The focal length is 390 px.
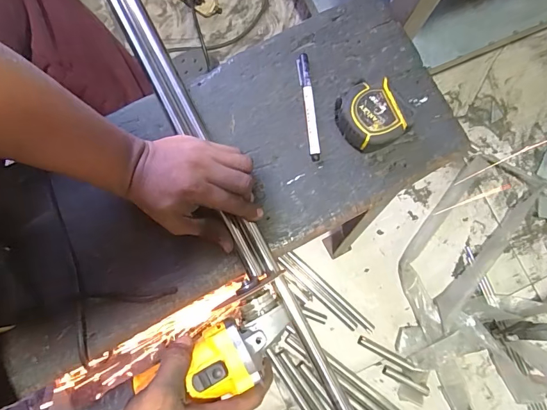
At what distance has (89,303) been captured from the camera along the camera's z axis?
0.439 metres

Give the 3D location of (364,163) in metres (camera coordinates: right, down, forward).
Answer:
(0.112, -0.051, 0.476)

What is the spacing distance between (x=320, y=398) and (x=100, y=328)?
542mm

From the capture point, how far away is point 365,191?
46.6cm

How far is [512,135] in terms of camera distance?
34.64 inches

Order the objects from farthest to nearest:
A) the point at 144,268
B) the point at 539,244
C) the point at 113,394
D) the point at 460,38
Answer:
the point at 539,244 → the point at 460,38 → the point at 144,268 → the point at 113,394

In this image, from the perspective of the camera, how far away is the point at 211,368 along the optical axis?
1.199 feet

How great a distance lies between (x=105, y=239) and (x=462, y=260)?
72.7 cm

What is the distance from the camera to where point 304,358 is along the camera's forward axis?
0.819 m

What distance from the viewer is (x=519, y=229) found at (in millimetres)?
851

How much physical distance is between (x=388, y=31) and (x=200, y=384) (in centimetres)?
46.0

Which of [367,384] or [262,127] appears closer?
[262,127]

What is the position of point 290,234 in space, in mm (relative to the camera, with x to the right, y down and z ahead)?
(20, 36, 464)

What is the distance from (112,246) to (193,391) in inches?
7.77

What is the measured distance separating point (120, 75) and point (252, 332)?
443 millimetres

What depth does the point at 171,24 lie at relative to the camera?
3.032ft

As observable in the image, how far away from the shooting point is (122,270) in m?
0.454

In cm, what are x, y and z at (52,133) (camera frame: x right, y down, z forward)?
(-18.8, -6.1, 33.1)

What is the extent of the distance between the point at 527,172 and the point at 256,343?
77.6 centimetres

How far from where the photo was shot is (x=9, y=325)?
417 millimetres

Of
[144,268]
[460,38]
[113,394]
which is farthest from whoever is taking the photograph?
[460,38]

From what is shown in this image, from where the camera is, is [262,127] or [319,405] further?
[319,405]
